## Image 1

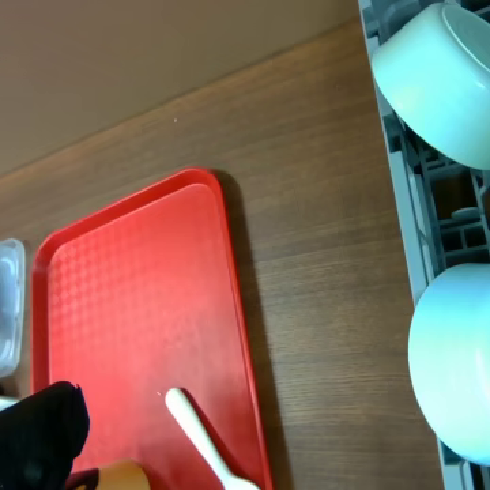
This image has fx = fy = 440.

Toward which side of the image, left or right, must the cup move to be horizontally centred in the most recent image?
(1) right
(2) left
2
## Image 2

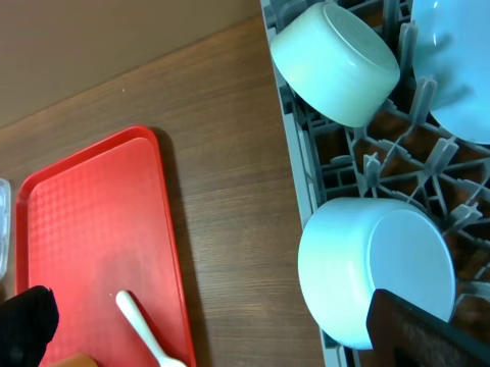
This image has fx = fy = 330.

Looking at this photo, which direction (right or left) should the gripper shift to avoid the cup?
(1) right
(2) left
2
